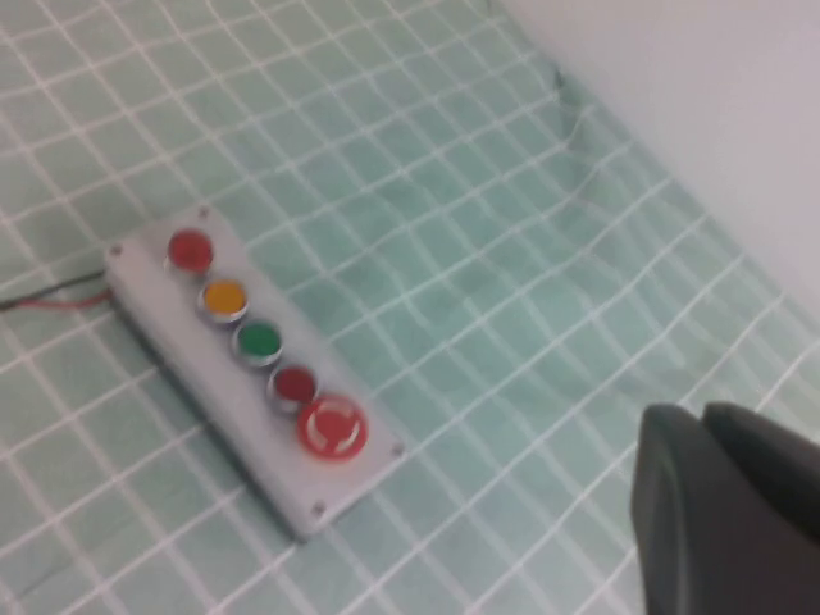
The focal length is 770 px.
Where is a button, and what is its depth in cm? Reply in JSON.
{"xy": [331, 426], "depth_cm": 44.3}
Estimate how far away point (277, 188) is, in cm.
59.0
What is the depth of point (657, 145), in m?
0.729
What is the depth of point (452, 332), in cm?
57.4
